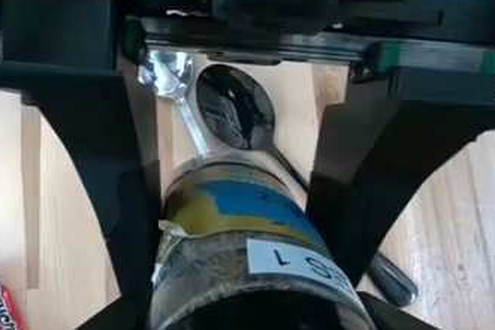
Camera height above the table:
0.272 meters.
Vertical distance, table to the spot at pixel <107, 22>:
0.198 meters.
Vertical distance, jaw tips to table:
0.162 meters.
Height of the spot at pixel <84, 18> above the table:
0.199 meters.
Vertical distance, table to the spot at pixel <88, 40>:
0.198 meters.
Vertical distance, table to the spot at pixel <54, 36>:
0.200 meters.
